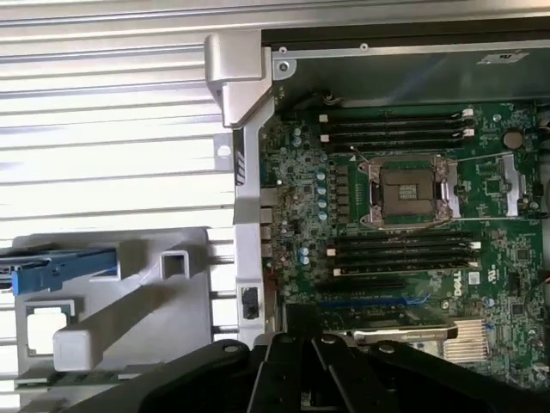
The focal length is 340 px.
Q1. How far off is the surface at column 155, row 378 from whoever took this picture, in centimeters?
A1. Looks like 8.5 centimeters.

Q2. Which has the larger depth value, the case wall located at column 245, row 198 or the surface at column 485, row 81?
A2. That's the surface at column 485, row 81.

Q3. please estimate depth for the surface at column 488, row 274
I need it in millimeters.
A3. 358 millimeters.

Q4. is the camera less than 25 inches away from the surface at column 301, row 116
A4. yes

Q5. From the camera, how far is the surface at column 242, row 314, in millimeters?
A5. The camera is 208 millimeters from the surface at column 242, row 314.

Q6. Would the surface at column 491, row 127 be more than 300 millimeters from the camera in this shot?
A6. yes

